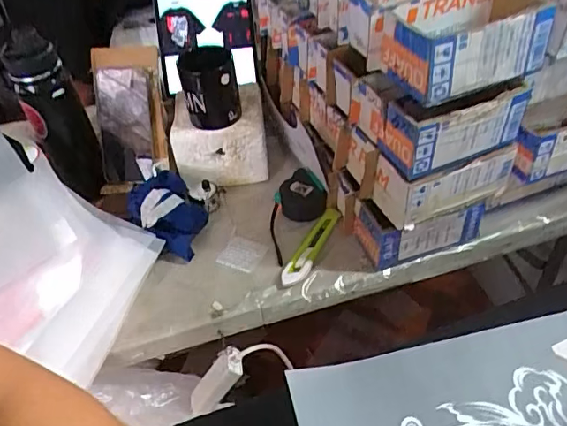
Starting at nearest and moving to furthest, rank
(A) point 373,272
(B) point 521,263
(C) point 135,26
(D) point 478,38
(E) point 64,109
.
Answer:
(D) point 478,38 → (A) point 373,272 → (E) point 64,109 → (B) point 521,263 → (C) point 135,26

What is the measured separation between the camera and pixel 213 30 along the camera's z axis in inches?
34.12

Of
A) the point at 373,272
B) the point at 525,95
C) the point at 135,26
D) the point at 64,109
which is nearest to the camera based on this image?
the point at 525,95

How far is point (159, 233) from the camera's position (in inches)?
29.04

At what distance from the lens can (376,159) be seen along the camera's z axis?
627 millimetres

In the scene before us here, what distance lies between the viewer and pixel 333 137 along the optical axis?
73.6 cm

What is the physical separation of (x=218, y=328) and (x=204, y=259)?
115 millimetres

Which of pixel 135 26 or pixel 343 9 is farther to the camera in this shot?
pixel 135 26

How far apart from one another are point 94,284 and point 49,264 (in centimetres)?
8.2

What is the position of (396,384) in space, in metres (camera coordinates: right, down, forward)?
(0.094, 0.144, 0.428)

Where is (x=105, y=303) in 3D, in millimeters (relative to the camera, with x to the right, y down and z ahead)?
(-245, 124, 702)

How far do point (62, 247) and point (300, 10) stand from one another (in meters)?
0.45

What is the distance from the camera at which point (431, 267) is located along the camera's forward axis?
713 mm

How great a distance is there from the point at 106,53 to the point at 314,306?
0.50 m

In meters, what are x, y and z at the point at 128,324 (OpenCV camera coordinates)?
(-0.202, 0.146, 0.665)

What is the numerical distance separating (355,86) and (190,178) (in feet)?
1.17

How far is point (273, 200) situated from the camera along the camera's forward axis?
0.78 m

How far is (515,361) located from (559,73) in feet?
1.28

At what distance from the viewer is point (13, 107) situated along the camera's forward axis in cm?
238.8

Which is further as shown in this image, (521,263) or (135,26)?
(135,26)

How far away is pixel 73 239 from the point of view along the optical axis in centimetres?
66.0

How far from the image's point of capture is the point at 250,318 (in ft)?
2.22

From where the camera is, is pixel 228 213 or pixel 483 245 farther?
pixel 228 213
